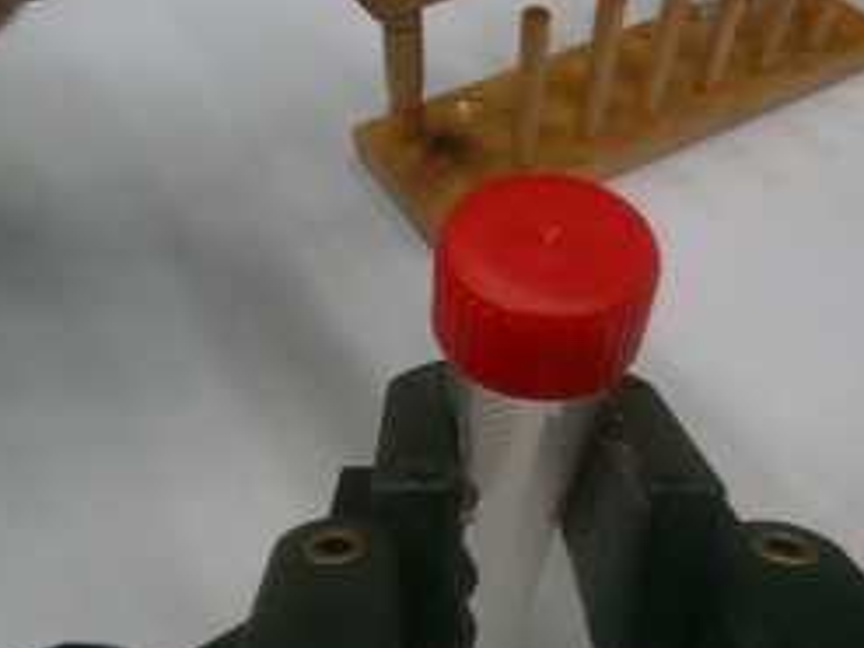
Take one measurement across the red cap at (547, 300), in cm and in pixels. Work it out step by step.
Actual size: about 1.8 cm
Opposite edges: (547, 176), (547, 397)
Size in pixels = 397 - 176 = 221 px
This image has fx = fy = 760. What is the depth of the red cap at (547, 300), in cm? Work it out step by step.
Depth = focal length * actual size / size in pixels = 760 * 1.8 / 221 = 6.2 cm
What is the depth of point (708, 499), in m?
0.073
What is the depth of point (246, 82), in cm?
35.0
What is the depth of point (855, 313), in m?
0.263
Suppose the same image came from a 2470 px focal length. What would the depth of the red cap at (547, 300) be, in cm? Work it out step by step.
Depth = focal length * actual size / size in pixels = 2470 * 1.8 / 221 = 20.1 cm
